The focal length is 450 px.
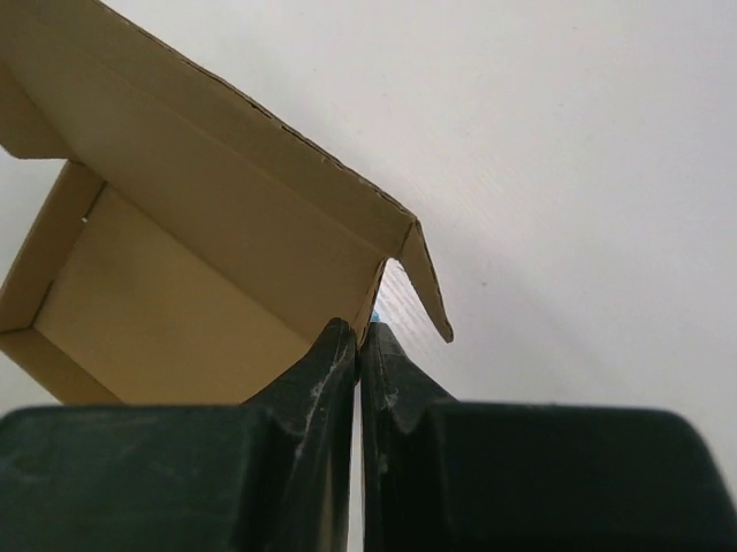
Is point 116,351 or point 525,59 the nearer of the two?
point 116,351

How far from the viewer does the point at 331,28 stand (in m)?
0.351

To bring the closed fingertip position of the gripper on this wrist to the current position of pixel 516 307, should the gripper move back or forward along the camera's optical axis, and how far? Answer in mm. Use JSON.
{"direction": "forward", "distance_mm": 154}

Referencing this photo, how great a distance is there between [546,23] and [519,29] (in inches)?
0.81

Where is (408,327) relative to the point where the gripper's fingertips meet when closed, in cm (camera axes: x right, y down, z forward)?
(3.1, 1.8, 15.6)

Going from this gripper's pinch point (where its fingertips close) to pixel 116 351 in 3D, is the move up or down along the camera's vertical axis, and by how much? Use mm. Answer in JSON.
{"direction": "down", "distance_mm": 35}

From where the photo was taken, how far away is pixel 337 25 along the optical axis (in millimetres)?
351

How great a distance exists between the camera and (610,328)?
0.977 ft

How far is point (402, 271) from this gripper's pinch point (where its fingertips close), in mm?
167

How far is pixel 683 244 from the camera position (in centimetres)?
30.5

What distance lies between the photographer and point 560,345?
0.298m

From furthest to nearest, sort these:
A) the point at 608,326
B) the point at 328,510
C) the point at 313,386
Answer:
the point at 608,326 > the point at 313,386 > the point at 328,510

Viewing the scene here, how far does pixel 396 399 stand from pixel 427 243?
0.800 ft

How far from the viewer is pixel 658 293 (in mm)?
300

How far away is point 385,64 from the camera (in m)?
0.342

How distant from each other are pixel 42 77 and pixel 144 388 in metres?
0.194

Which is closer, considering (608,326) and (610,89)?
(608,326)

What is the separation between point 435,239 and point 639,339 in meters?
0.149

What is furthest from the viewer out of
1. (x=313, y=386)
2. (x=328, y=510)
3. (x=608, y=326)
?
(x=608, y=326)

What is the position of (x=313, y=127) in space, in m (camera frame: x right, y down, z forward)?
(-0.039, -0.108, 0.336)

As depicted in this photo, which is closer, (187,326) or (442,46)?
(187,326)

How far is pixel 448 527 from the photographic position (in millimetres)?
28

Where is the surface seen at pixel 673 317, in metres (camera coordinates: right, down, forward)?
(0.204, 0.030, 0.297)

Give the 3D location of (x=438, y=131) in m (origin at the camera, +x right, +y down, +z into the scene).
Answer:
(0.053, -0.103, 0.330)

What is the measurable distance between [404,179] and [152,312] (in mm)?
197

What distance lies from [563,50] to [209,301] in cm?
31.7

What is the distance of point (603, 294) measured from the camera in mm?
302
